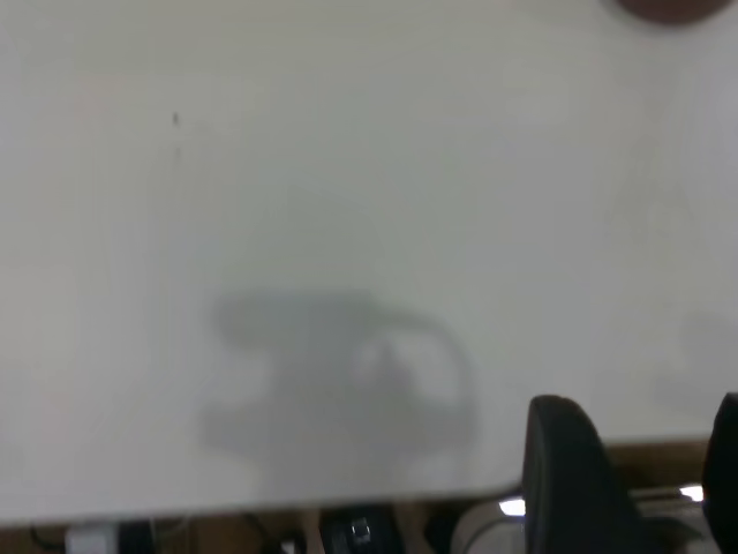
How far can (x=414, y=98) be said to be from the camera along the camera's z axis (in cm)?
45.0

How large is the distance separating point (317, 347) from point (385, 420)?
0.201 ft

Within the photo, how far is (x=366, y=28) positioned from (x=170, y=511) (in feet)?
1.064

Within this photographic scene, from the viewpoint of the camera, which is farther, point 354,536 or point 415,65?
point 354,536

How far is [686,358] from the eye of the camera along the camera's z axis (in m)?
0.438

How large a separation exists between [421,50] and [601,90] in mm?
117

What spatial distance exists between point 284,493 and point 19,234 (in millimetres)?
229

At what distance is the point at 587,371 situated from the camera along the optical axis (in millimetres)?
437

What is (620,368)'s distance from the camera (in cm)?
43.7

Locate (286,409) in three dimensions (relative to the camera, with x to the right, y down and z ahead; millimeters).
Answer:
(-56, 76, 435)

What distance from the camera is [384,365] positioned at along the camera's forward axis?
17.20 inches

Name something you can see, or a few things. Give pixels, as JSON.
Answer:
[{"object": "red cup", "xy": [669, 9]}]

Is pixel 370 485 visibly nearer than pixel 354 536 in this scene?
Yes

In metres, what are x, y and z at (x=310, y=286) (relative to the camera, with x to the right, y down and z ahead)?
(-0.041, 0.001, 0.440)

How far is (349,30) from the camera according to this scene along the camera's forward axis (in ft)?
1.485

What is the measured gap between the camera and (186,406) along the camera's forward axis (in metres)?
0.435

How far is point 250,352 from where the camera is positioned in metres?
0.437
